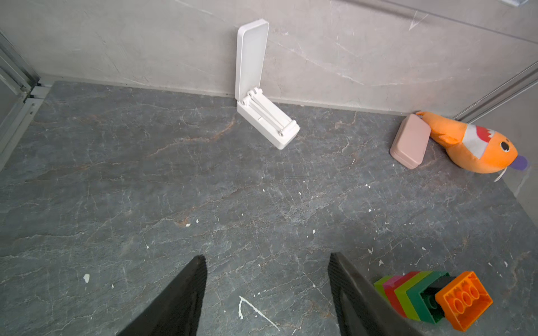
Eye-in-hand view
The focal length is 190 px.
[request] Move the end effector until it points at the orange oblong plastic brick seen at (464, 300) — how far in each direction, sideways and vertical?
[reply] 22 centimetres right and 14 centimetres down should do it.
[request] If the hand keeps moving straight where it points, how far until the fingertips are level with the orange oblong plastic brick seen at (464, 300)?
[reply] Estimated 6 centimetres.
